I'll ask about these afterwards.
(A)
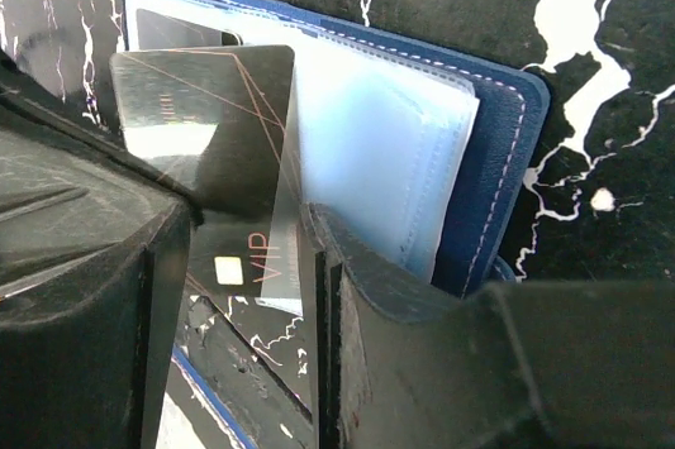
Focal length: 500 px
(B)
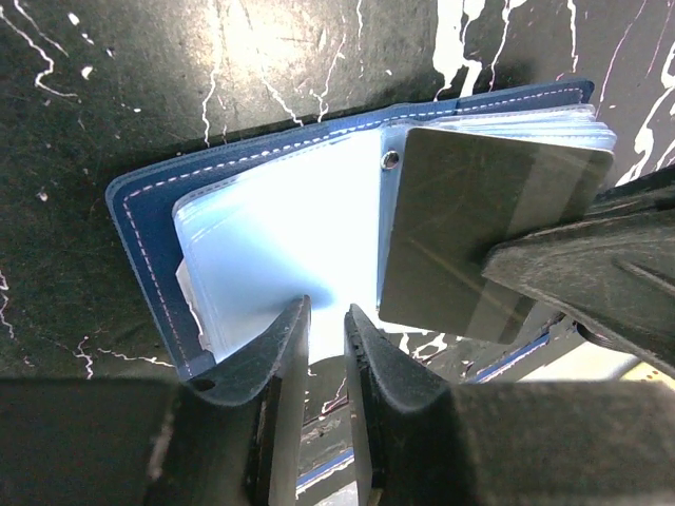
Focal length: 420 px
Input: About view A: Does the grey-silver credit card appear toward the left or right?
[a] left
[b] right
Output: a
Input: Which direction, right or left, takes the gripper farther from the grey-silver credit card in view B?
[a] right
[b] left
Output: b
